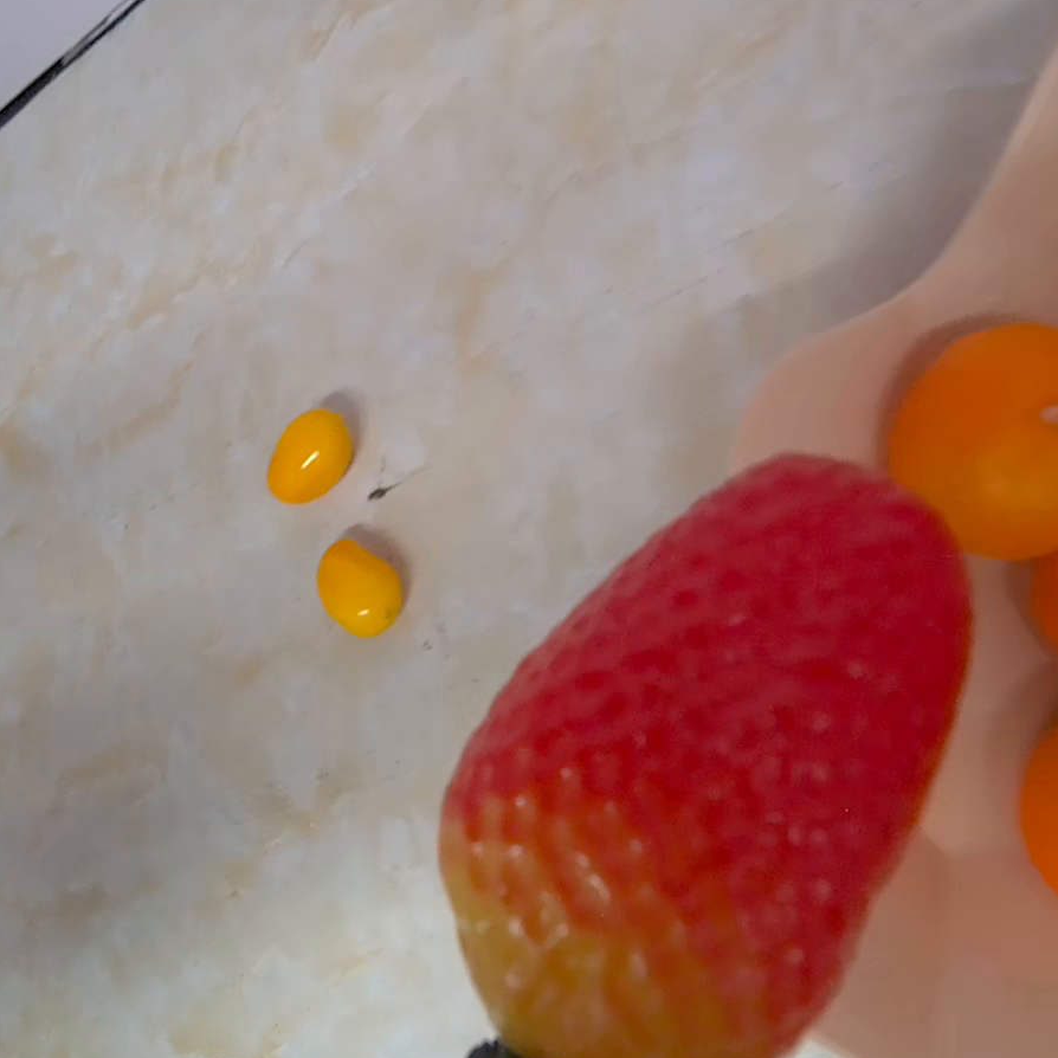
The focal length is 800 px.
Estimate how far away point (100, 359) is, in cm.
40.1
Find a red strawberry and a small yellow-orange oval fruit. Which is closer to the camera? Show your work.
Red strawberry: pixel (684, 794), depth ≈ 7.2 cm
Small yellow-orange oval fruit: pixel (361, 592), depth ≈ 27.6 cm
Depths: 7.2 < 27.6
Closer to the camera: red strawberry
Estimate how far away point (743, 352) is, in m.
0.244
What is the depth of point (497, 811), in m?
0.079
